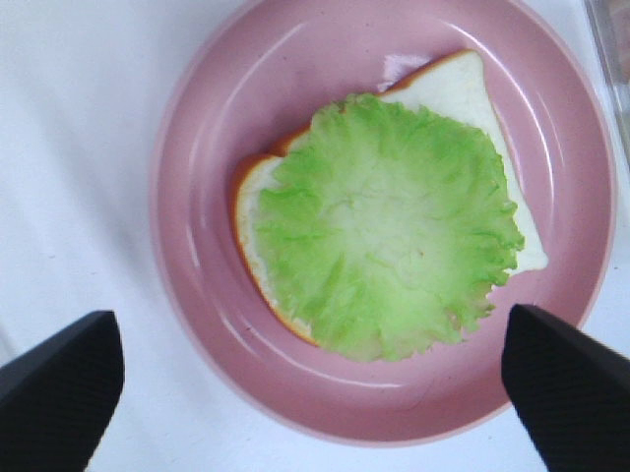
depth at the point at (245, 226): 20.1 centimeters
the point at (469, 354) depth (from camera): 24.5 centimeters
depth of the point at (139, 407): 22.8 centimeters
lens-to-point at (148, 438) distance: 23.0 centimeters
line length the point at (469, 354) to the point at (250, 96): 16.5 centimeters
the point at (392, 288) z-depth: 21.4 centimeters
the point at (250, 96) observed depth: 21.4 centimeters
